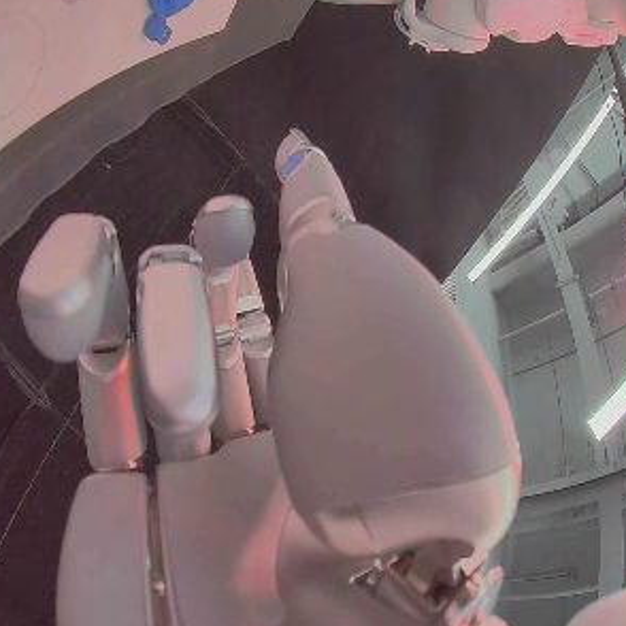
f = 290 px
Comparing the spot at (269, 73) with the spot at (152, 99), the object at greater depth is the spot at (269, 73).
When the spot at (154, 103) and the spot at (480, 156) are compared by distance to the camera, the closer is the spot at (154, 103).
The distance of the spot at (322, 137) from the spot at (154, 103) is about 80.6 centimeters.
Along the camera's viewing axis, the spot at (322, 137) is 99.5 centimeters out.
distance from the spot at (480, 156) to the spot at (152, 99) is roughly 124.1 centimeters
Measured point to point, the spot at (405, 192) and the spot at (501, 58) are 62.9 centimeters apart.
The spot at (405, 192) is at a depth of 112.8 centimeters.
